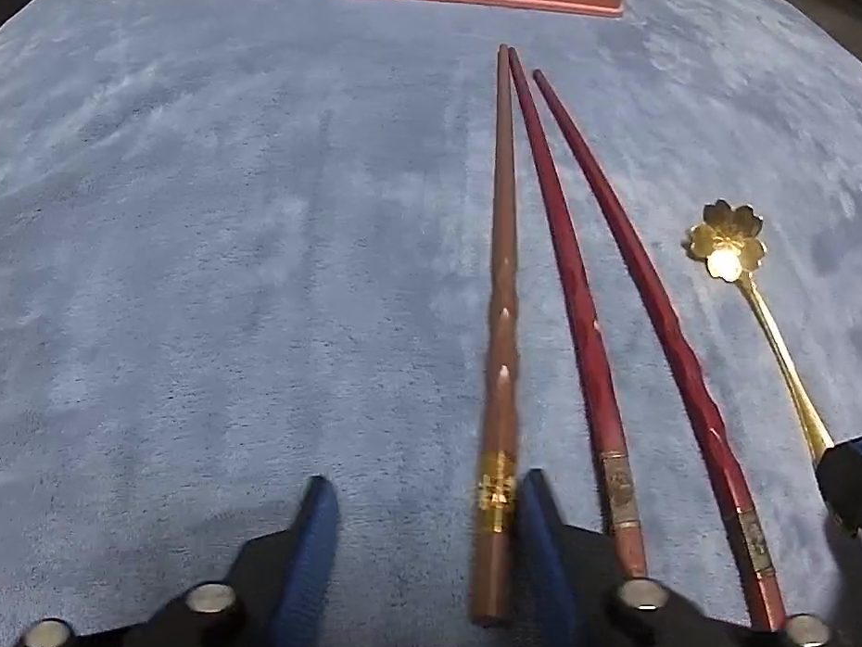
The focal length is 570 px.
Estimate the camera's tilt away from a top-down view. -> 36°
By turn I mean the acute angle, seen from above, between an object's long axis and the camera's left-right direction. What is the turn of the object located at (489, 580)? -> 86°
